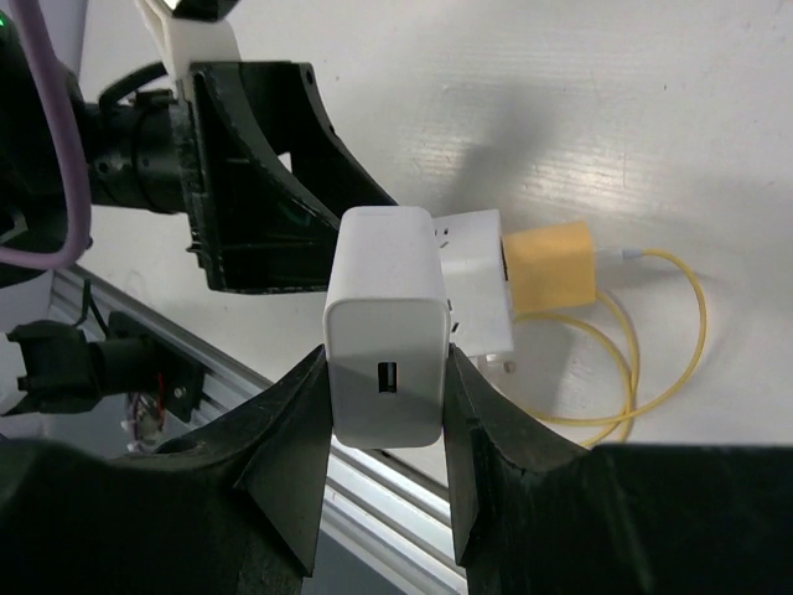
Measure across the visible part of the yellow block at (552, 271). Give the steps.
Actual size ≈ 4.6 cm
Endpoints: (543, 226), (559, 307)
Size in pixels = √((559 − 543)² + (307 − 226)²) = 83 px
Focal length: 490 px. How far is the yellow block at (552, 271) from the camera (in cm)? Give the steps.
Depth = focal length × actual size ÷ size in pixels = 490 × 4.6 ÷ 83 = 27.2 cm
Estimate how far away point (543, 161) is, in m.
0.315
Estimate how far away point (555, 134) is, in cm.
31.0
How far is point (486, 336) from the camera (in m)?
0.253
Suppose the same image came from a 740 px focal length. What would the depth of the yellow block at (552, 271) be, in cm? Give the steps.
Depth = focal length × actual size ÷ size in pixels = 740 × 4.6 ÷ 83 = 41.0 cm
